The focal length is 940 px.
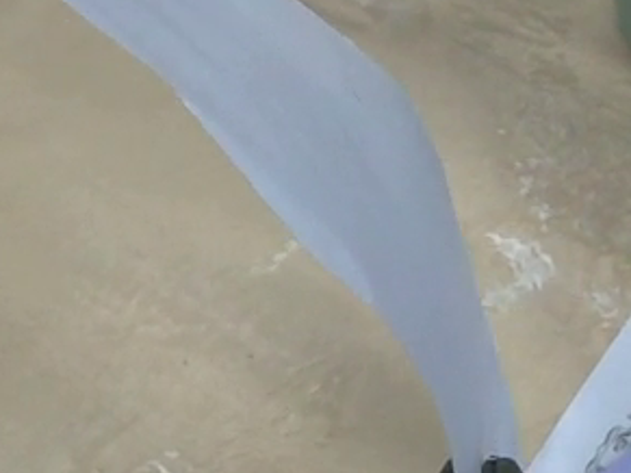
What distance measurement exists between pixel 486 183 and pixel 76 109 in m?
0.20

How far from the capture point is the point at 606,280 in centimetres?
37.7

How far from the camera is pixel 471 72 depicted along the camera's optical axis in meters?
0.43

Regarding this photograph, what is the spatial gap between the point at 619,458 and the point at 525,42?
0.634ft

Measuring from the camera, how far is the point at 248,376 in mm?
401

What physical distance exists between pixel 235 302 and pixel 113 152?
0.10 m

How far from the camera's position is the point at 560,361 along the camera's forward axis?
1.211ft

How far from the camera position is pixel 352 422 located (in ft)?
1.26

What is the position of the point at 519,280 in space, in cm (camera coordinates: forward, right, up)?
(38.6, 8.6, -1.9)

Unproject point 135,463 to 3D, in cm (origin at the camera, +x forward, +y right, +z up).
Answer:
(40.1, -7.1, -9.2)

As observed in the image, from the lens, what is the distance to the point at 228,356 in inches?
16.01

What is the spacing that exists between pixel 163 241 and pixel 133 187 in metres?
0.03

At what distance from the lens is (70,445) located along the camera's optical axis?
41.0cm

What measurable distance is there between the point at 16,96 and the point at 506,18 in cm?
23.5

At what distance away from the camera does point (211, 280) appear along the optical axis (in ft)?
1.38

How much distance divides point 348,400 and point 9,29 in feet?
0.84

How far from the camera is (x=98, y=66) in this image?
18.73 inches

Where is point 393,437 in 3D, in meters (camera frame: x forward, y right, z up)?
(0.377, 0.032, -0.080)
